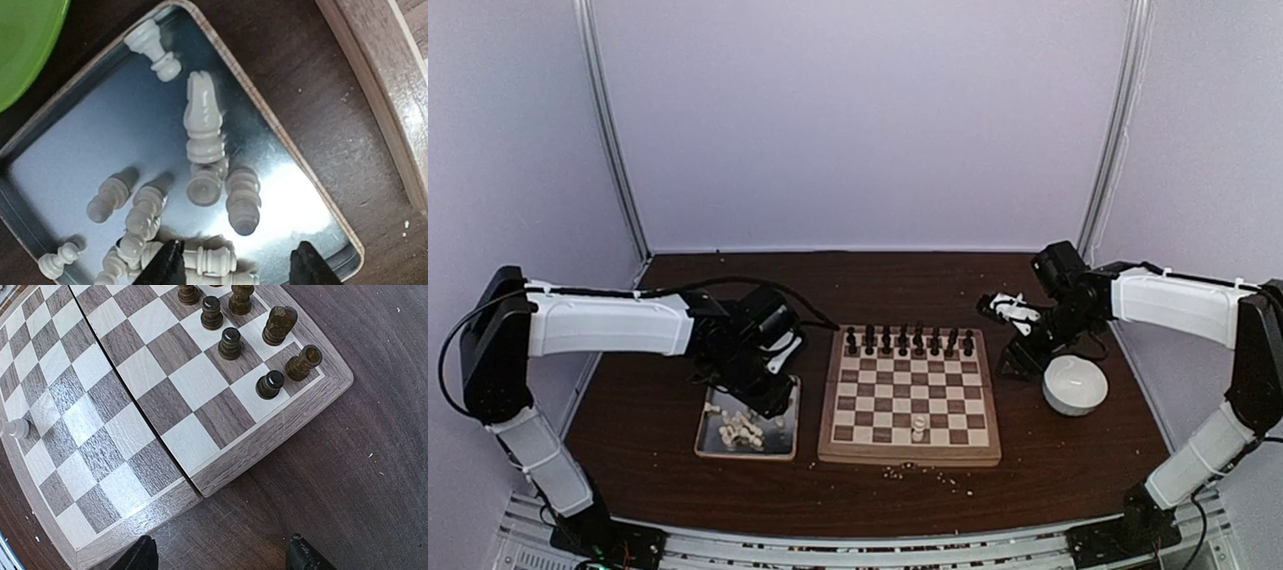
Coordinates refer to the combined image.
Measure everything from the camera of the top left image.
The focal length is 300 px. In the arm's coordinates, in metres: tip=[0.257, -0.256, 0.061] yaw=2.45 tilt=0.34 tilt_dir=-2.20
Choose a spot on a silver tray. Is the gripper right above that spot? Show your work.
Silver tray: pixel (46, 154)
Going straight down, the gripper lands at: (238, 235)
Gap right in the picture ~ -0.108 m
Gap up in the picture ~ 0.017 m
Picture right, in the arm's axes = (cos(yaw), sin(yaw)) = (cos(2.45), sin(2.45)) = (-0.770, 0.638)
Picture up, in the arm's axes = (-sin(yaw), cos(yaw)) = (-0.638, -0.770)
Move = gap right * picture right + gap up * picture up = -0.108 * (-0.770, 0.638) + 0.017 * (-0.638, -0.770) = (0.072, -0.082) m
New position = tip + move = (0.257, -0.256) + (0.072, -0.082) = (0.329, -0.338) m
Distance to move = sqrt(0.072**2 + (-0.082)**2) = 0.109 m
Lined up (within 0.02 m)? 0.109 >= 0.02, so no
